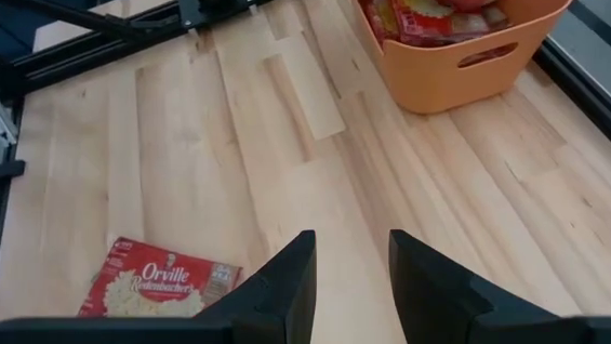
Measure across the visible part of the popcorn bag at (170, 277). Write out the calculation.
Actual span ~ 16.0 cm
Endpoints: (95, 277), (238, 277)
Apparent span = 238 - 95 = 143 px
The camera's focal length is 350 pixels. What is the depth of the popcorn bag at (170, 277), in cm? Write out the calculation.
Distance from the camera = focal length * actual span / apparent span = 350 * 16.0 / 143 = 39.2 cm
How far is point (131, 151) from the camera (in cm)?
48.3
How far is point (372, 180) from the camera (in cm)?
39.8
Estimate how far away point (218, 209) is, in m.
0.41
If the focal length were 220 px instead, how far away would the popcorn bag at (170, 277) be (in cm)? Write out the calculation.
Distance from the camera = focal length * actual span / apparent span = 220 * 16.0 / 143 = 24.6 cm
